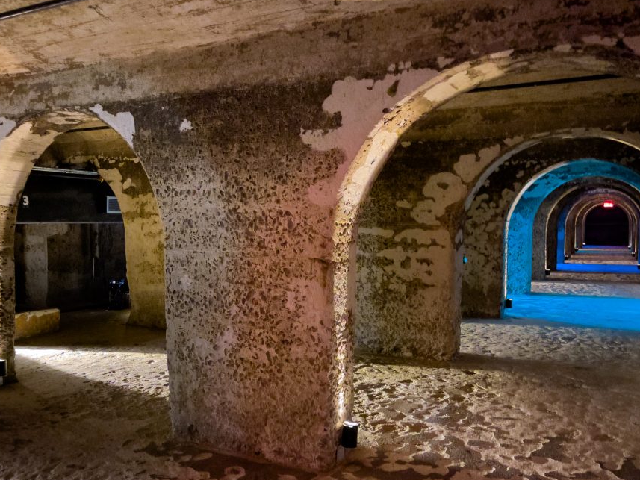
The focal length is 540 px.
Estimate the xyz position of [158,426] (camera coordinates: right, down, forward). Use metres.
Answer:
(-1.23, 1.43, 4.03)

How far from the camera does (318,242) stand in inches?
128

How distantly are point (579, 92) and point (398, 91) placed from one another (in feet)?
11.0

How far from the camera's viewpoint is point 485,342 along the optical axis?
7060mm

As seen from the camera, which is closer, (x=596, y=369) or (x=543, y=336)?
(x=596, y=369)

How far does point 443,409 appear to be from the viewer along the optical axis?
177 inches

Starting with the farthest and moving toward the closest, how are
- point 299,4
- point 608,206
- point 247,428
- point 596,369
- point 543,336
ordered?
point 608,206
point 543,336
point 596,369
point 247,428
point 299,4

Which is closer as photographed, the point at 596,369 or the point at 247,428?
the point at 247,428

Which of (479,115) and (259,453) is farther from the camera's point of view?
(479,115)

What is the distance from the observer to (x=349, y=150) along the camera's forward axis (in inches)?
124

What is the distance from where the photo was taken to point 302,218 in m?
3.29

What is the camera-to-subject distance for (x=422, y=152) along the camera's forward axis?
6213mm

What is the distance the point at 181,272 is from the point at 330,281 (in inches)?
43.7

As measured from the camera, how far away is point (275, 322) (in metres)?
3.41

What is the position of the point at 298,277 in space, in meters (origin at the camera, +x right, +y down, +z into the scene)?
(-0.14, 0.23, 3.33)

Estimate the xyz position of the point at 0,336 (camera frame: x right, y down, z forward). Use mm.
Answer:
(-3038, 915, 4984)

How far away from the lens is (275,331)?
3.41 meters

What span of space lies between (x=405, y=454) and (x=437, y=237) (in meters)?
2.90

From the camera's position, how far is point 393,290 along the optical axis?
621cm

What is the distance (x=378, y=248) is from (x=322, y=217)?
3.14m

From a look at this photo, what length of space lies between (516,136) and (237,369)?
168 inches

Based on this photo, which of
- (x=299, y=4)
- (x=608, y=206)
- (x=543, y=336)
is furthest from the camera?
(x=608, y=206)

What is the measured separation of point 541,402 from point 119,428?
350cm
